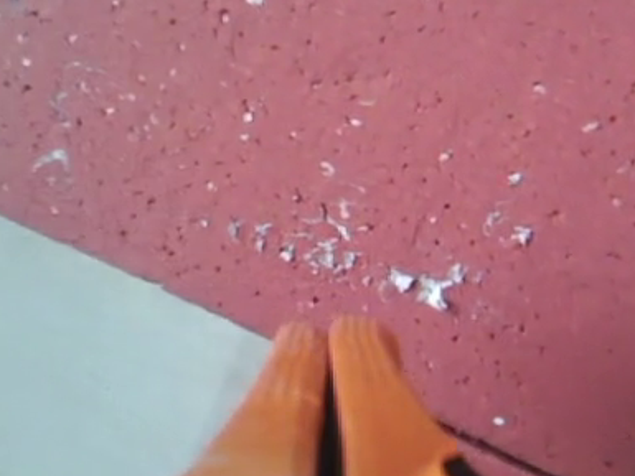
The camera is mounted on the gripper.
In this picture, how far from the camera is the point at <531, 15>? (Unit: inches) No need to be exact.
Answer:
7in or so.
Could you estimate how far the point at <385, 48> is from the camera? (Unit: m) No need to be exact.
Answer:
Somewhere near 0.18m.
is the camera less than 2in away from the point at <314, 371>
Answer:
no
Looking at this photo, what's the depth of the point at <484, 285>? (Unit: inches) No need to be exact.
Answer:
7in or so.
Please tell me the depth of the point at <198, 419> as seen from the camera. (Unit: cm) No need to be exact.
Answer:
The point at <198, 419> sits about 26cm away.
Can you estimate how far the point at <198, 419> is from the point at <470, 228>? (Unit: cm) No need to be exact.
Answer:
Straight line: 12cm.
